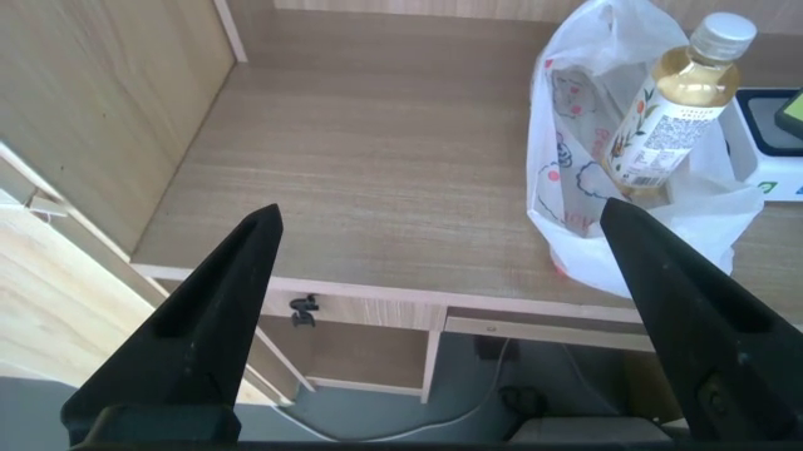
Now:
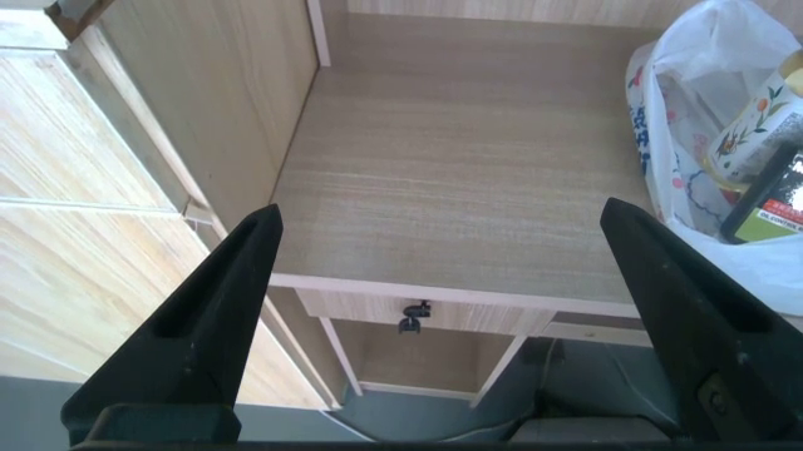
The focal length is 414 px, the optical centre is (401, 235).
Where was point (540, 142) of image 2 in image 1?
[442, 136]
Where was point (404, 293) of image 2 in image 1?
[283, 286]
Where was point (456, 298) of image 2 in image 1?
[334, 291]
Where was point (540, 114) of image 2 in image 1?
[448, 109]
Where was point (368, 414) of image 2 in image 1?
[322, 410]
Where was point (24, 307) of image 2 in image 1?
out of view
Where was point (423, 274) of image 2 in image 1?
[300, 267]
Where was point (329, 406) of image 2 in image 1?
[276, 401]
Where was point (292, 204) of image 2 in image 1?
[185, 199]
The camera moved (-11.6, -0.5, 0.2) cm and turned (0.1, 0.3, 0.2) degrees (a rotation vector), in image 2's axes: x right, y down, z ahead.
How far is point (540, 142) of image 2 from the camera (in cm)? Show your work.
In image 1: (442, 136)
Lens distortion: small
With the camera's turn undone = (442, 136) rotated by (-0.1, -0.3, -0.2) degrees = (439, 137)
Shift in x = 439 - 540 = -101 px
Pixels from centre = 439 - 401 = 38 px
Depth = (focal length × move right - pixels from centre × move ahead) / shift = (414 × (-11.6) - 38 × 0.2) / (-101) = (-4802.4 - 7.6) / (-101) = -4810 / (-101) = 47.6 cm
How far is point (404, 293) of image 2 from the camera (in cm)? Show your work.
In image 1: (283, 286)
Lens distortion: small
With the camera's turn undone = (283, 286) rotated by (-0.1, -0.3, -0.2) degrees = (281, 287)
Shift in x = 281 - 404 = -123 px
Pixels from centre = 281 - 401 = -120 px
Depth = (focal length × move right - pixels from centre × move ahead) / shift = (414 × (-11.6) - (-120) × 0.2) / (-123) = (-4802.4 - (-24)) / (-123) = -4778.4 / (-123) = 38.8 cm
